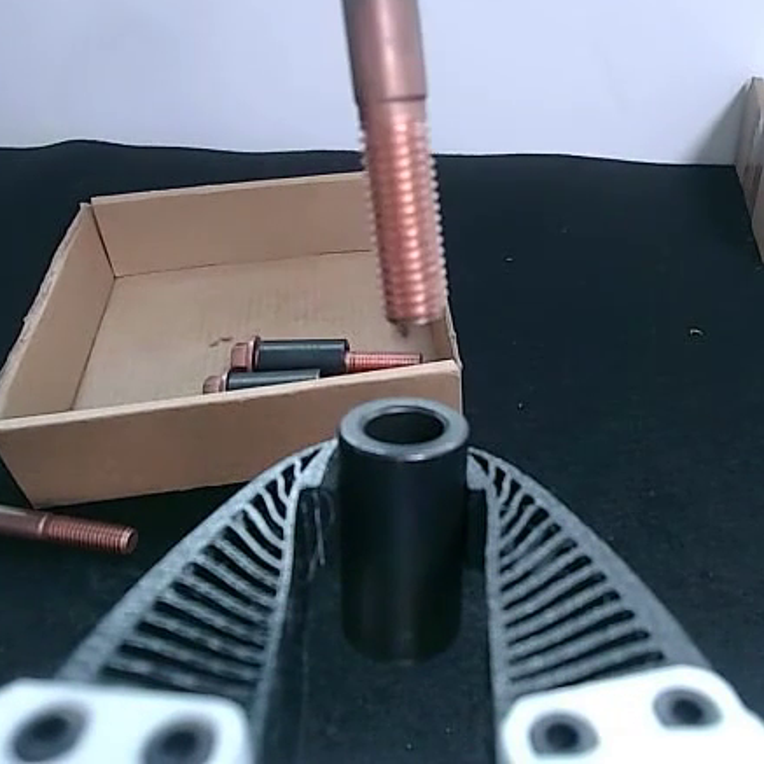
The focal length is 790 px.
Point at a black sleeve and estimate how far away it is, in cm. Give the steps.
Pixel: (402, 528)
Edges: (402, 399), (402, 661)
Size in the image = 661 - 399 = 262 px
Real size: about 4.1 cm
Distance = focal length * real size / size in the image = 790 * 4.1 / 262 = 12.4 cm
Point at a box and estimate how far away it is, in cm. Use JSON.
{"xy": [187, 434], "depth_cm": 26.5}
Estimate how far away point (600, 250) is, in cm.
40.1
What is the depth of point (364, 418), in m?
0.124
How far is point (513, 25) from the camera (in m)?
0.441
